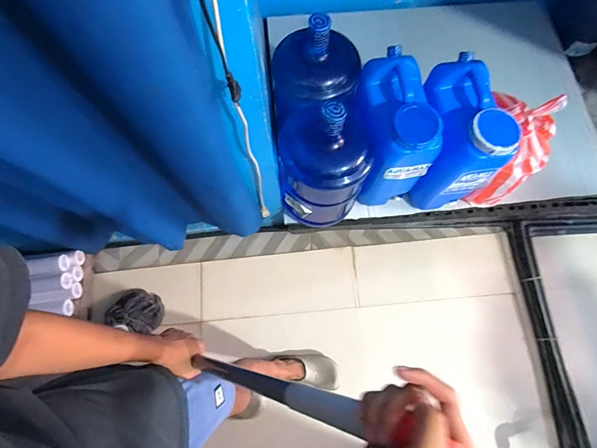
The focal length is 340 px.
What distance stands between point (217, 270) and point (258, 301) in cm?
19.5

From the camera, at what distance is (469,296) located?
1261 mm

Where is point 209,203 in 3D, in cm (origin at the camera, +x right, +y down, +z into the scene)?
(-25.6, -5.8, 98.3)

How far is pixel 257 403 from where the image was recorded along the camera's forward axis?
3.692ft

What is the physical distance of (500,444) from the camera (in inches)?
43.24

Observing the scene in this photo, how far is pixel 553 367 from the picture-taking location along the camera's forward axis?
1.17 m

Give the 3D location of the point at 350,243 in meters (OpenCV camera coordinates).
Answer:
(0.199, 0.075, 1.297)

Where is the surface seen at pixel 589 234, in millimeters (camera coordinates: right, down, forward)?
(1107, 39, 1299)

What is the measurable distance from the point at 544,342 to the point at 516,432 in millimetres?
316

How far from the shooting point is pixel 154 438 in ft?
1.47

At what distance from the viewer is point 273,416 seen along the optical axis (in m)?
1.10

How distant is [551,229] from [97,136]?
1505 millimetres

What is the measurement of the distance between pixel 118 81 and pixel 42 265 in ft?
2.86

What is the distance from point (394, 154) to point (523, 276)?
31.35 inches

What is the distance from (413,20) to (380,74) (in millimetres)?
771

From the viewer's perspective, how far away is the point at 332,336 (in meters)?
1.29

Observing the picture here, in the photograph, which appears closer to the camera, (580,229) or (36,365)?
(36,365)

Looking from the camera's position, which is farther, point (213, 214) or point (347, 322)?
point (347, 322)

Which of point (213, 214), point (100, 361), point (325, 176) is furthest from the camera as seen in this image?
point (213, 214)

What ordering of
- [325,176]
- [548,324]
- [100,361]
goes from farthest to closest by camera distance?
[548,324] > [325,176] > [100,361]

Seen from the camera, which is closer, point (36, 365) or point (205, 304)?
point (36, 365)

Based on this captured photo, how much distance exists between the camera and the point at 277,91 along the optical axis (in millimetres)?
987

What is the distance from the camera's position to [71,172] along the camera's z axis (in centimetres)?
69.5
